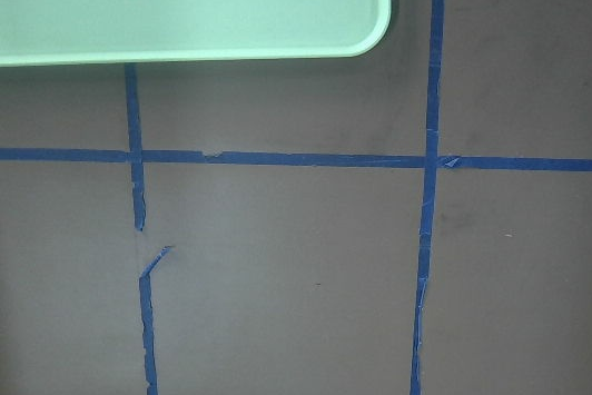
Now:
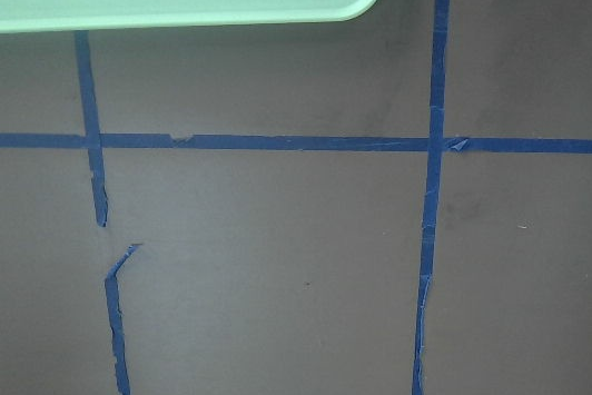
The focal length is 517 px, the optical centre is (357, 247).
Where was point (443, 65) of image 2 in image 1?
[437, 94]
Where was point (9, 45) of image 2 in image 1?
[69, 74]
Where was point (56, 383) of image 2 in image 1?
[91, 372]
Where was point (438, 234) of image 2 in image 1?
[434, 241]
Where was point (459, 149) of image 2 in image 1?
[451, 166]
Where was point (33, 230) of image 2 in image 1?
[80, 234]
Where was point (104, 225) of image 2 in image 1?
[141, 229]
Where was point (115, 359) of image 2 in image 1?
[144, 351]
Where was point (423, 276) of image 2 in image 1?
[420, 278]
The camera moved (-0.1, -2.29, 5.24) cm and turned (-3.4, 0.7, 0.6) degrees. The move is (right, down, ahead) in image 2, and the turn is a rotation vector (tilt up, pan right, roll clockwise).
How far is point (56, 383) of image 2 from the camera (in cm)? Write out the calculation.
Same point in image 1: (91, 372)
Lens distortion: small
With the camera's turn undone = (91, 372) rotated by (3.4, -0.7, -0.6) degrees = (88, 343)
Disparity in y = 343 - 383 = -40 px
Pixels from centre = 343 - 247 = 96 px
Depth = (focal length · move down - pixels from centre · move ahead) / disparity = (517 · (-2.29) - 96 · 5.24) / (-40) = (-1183.93 - 503.04) / (-40) = -1686.97 / (-40) = 42.2 cm
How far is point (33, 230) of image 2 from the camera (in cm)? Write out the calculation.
Same point in image 1: (80, 234)
Lens distortion: small
With the camera's turn undone = (80, 234) rotated by (3.4, -0.7, -0.6) degrees = (71, 206)
Disparity in x = 71 - 33 = 38 px
Pixels from centre = 71 - 357 = -286 px
Depth = (focal length · move right - pixels from centre · move ahead) / disparity = (517 · (-0.1) - (-286) · 5.24) / 38 = (-51.7 - (-1498.64)) / 38 = 1446.94 / 38 = 38.1 cm
